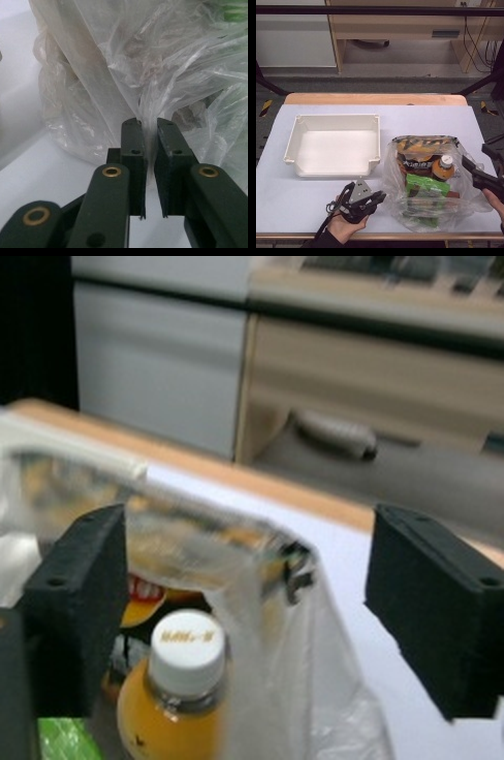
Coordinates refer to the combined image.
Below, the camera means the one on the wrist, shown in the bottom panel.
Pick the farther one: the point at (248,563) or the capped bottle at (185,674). The point at (248,563) is the more distant one.
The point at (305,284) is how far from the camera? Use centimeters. I'd estimate 137.6 cm.
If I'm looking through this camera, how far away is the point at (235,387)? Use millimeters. Estimated at 1641 mm.
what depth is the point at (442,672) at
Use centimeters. The camera is 7.9 cm from the point at (442,672).
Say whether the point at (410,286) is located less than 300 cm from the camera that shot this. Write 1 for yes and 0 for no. 1
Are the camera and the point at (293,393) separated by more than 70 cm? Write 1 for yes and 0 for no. 1
